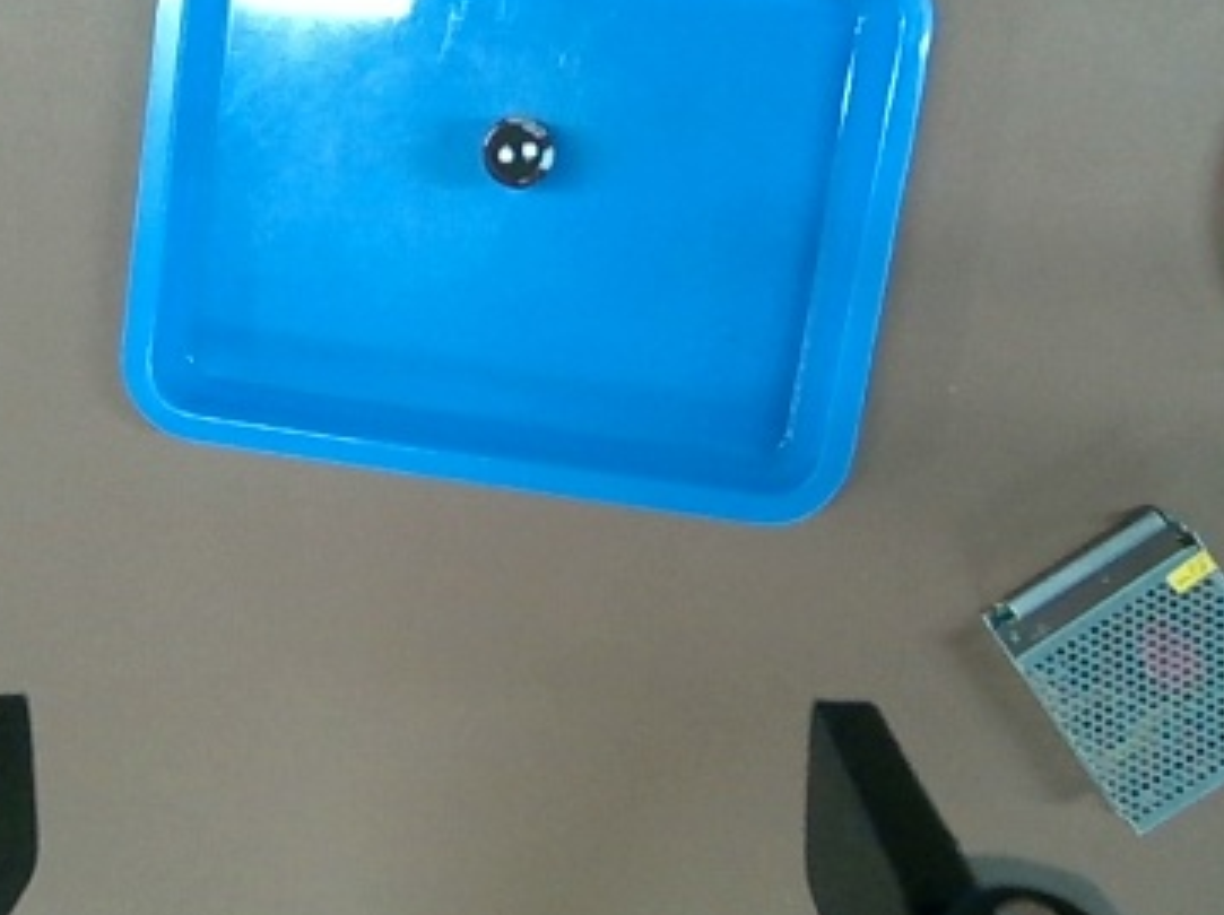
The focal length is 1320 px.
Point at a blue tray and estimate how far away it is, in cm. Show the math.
Pixel: (639, 327)
Edge pixels: (147, 133), (888, 239)
Apparent size = sqrt((888 - 147)**2 + (239 - 133)**2) = 749 px
True size ~ 33.1 cm
Distance = focal length * true size / apparent size = 1320 * 33.1 / 749 = 58.3 cm
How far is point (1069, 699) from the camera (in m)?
0.61
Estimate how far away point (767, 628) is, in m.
0.64
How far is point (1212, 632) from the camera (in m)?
0.60
